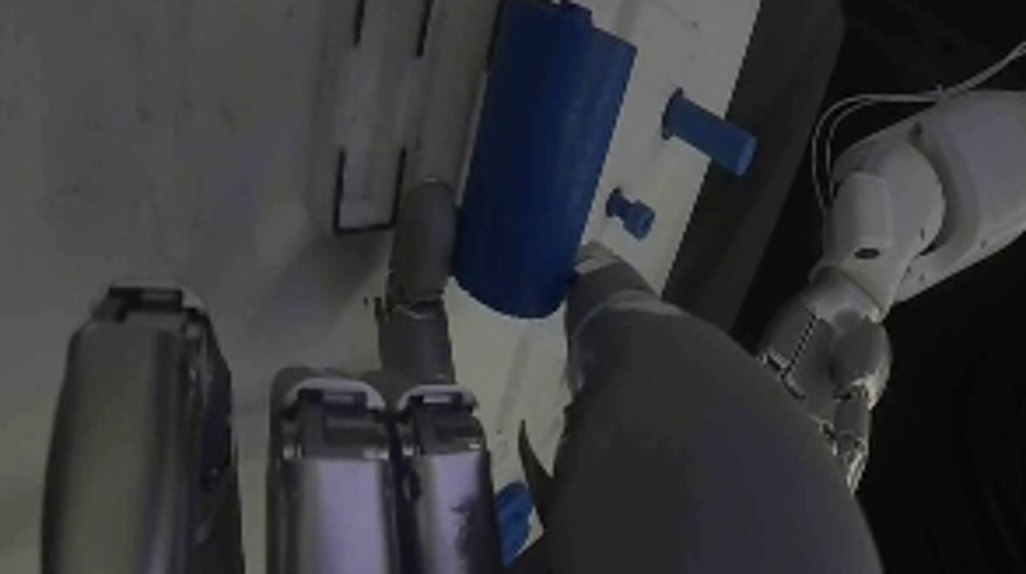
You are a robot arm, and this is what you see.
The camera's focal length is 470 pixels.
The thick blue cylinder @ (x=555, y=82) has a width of 0.03 m.
